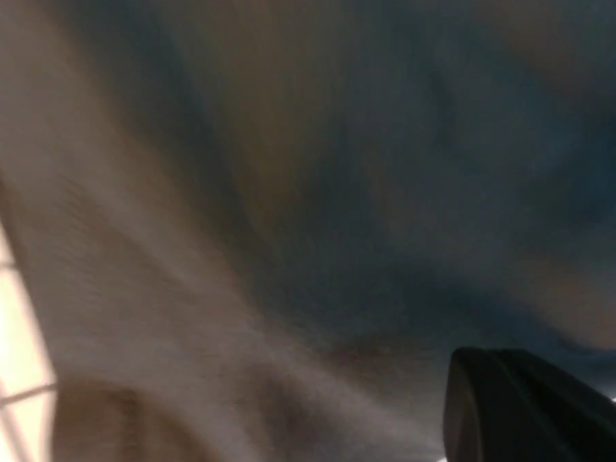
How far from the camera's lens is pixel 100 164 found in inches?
6.14

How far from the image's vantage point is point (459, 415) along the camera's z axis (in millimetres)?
109

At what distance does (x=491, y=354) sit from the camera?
4.47 inches

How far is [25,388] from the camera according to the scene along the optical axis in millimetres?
163

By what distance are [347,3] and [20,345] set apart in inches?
4.83

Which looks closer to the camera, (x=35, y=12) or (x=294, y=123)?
(x=35, y=12)

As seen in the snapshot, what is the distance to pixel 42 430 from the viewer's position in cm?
16.8

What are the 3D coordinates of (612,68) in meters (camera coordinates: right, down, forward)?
(0.087, -0.047, 0.186)

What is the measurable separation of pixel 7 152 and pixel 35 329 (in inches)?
1.85

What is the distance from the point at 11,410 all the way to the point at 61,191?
6.1 cm

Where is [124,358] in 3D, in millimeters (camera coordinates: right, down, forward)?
(-53, 37, 174)

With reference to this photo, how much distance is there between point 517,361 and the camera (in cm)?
11.2

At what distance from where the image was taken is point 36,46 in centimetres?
14.1

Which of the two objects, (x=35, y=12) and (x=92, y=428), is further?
(x=92, y=428)

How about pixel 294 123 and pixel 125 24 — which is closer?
pixel 125 24

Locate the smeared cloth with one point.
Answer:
[303,186]

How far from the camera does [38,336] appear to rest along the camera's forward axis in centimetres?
16.1

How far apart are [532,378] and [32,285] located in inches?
4.73
